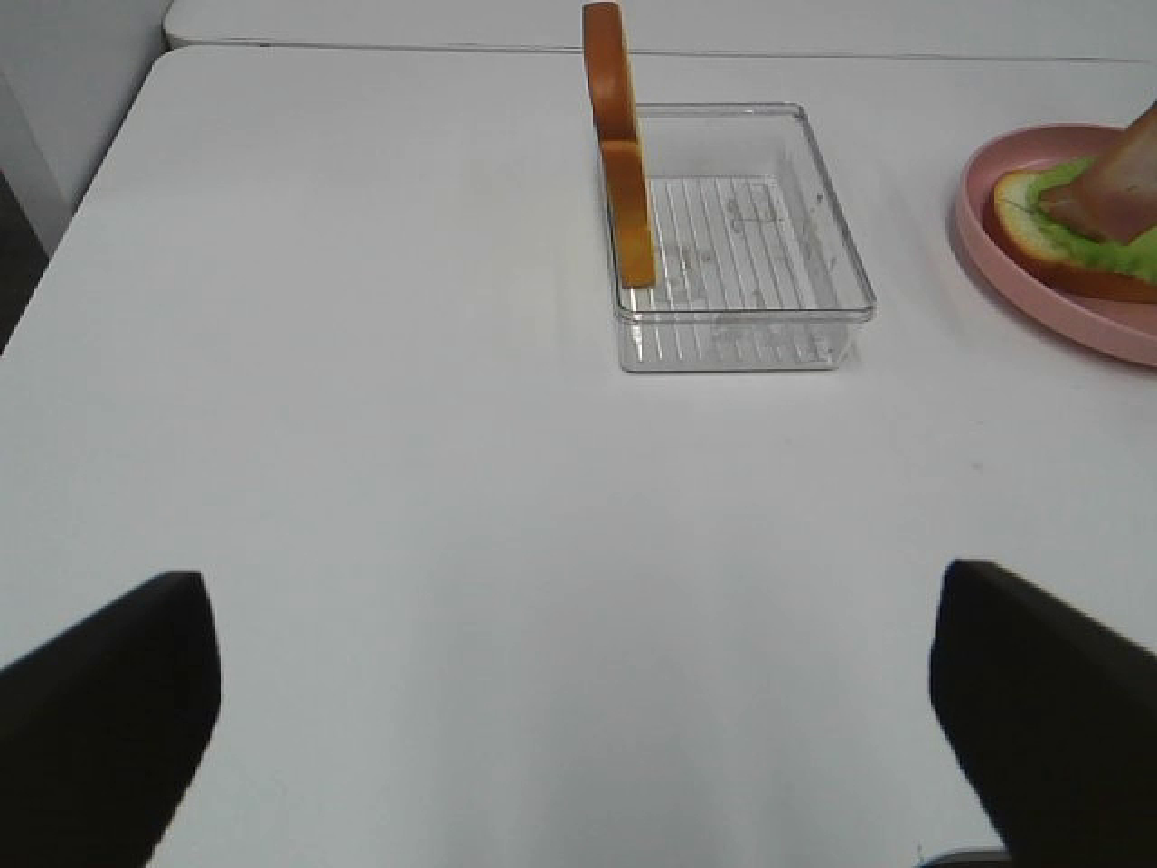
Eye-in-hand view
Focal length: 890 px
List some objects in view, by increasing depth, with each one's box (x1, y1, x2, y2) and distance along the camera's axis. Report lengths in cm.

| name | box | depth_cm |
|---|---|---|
| orange strip | [582, 2, 656, 288] | 45.8 |
| pink plate | [955, 125, 1157, 367] | 47.4 |
| sandwich | [985, 103, 1157, 302] | 51.7 |

